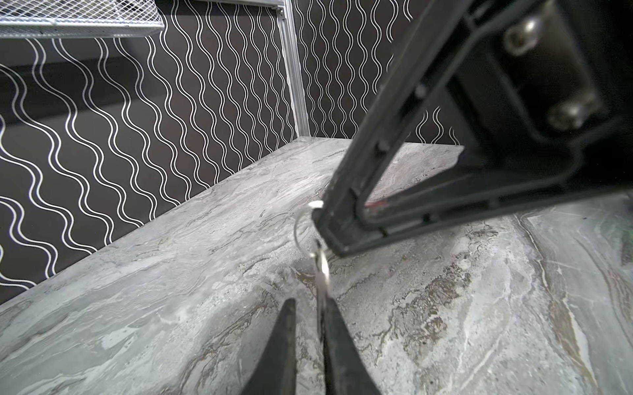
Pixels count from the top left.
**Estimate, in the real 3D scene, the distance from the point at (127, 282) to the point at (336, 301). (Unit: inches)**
11.8 inches

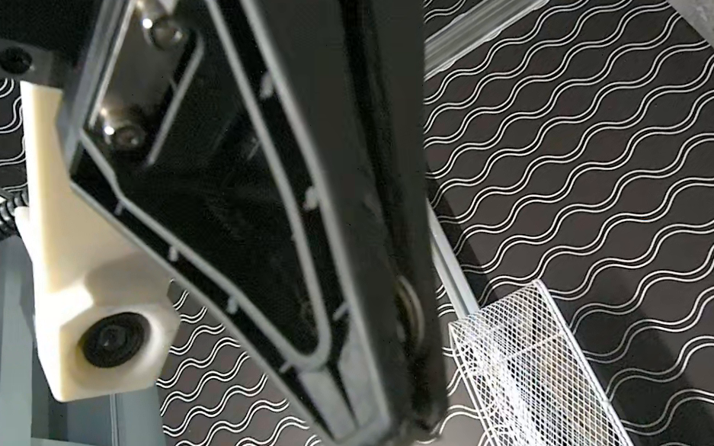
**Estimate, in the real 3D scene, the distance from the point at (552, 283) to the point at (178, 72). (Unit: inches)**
25.8 inches

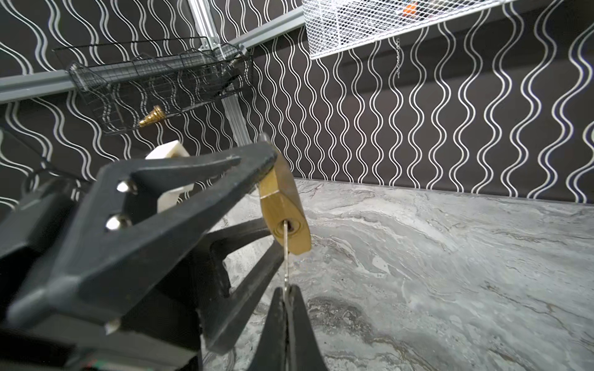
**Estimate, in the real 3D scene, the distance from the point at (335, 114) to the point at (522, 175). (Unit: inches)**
15.4 inches

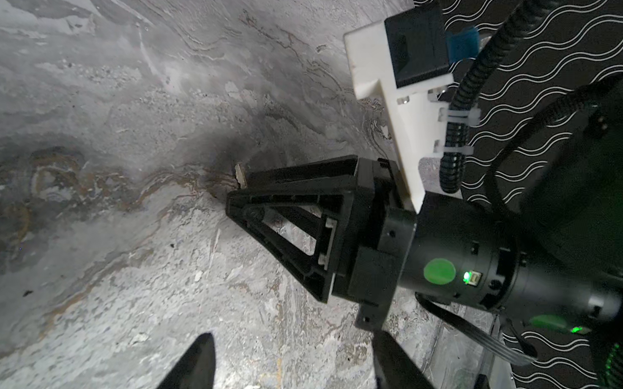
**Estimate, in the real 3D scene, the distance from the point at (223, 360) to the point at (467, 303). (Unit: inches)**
5.8 inches

